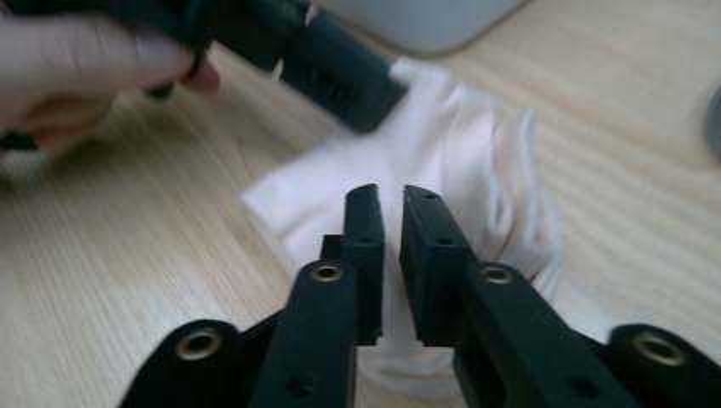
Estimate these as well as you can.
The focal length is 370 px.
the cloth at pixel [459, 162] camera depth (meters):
0.112
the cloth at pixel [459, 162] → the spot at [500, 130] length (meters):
0.018
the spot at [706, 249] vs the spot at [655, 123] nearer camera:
spot at [706, 249]
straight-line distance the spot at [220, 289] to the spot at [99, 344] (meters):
0.043
